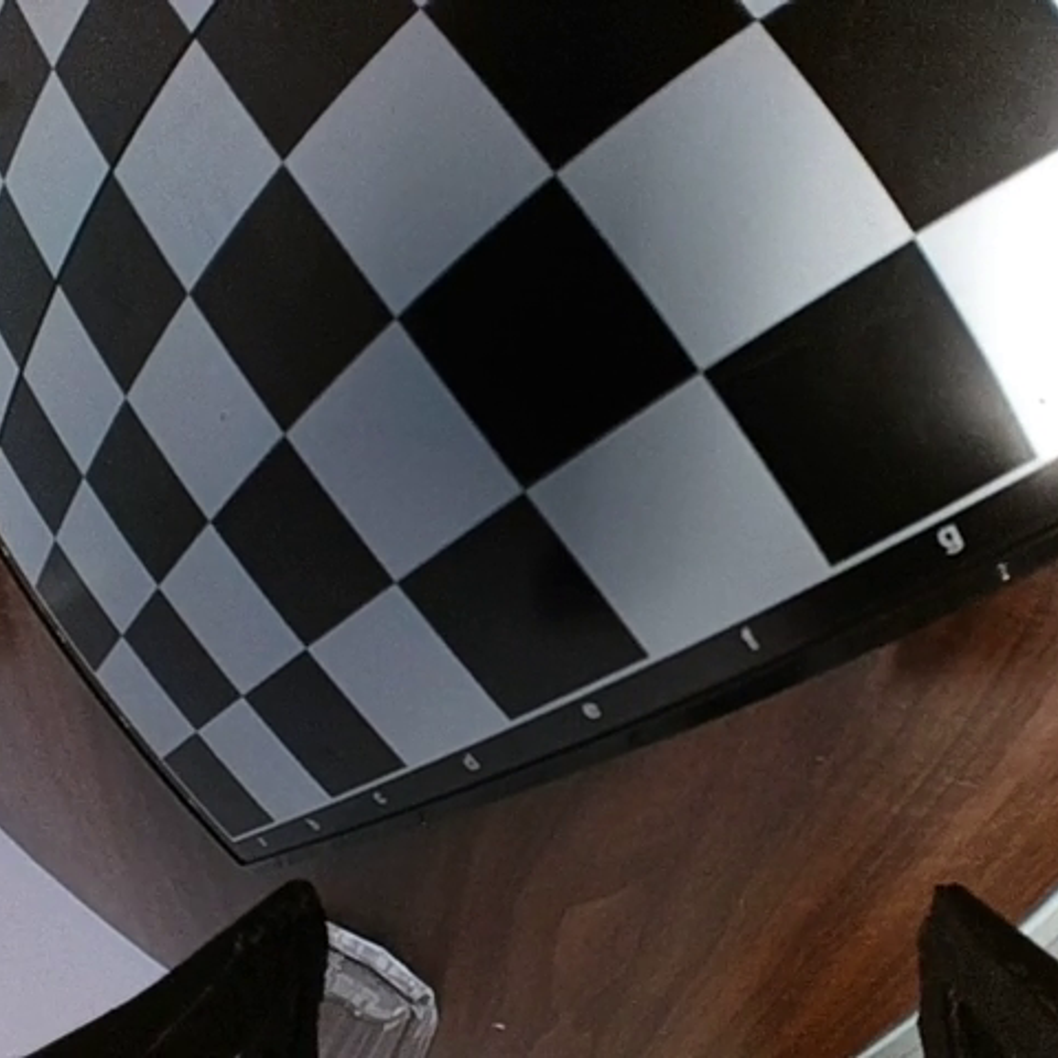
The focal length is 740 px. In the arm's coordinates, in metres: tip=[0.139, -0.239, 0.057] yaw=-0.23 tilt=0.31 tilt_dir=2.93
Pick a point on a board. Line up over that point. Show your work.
Board: pixel (452, 395)
Spot straight below the gripper: (709, 723)
Offset right in the picture ≈ -0.037 m
Offset up in the picture ≈ 0.064 m
Picture right, in the arm's axes = (cos(yaw), sin(yaw)) = (cos(-0.23), sin(-0.23)) = (0.974, -0.228)
Picture up, in the arm's axes = (-sin(yaw), cos(yaw)) = (0.228, 0.974)
Move = offset right × picture right + offset up × picture up = -0.037 × (0.974, -0.228) + 0.064 × (0.228, 0.974) = (-0.021, 0.071) m
Goal = tip + move = (0.139, -0.239) + (-0.021, 0.071) = (0.118, -0.168) m
Distance to move = √((-0.021)² + 0.071²) = 0.074 m
Lined up before moving (within 0.02 m)? 0.074 ≥ 0.02, so no
